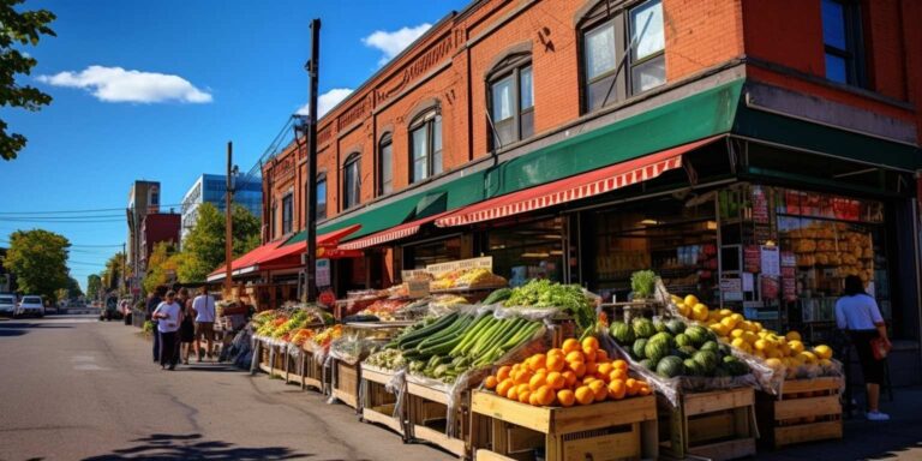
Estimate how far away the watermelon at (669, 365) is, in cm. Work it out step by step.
Edges: (656, 366), (683, 366)
Real size ≈ 24.8 cm
Apparent size = 683 − 656 = 27 px
Focal length ≈ 670 px
Distance = focal length × real size ÷ apparent size = 670 × 24.8 ÷ 27 = 615.4 cm
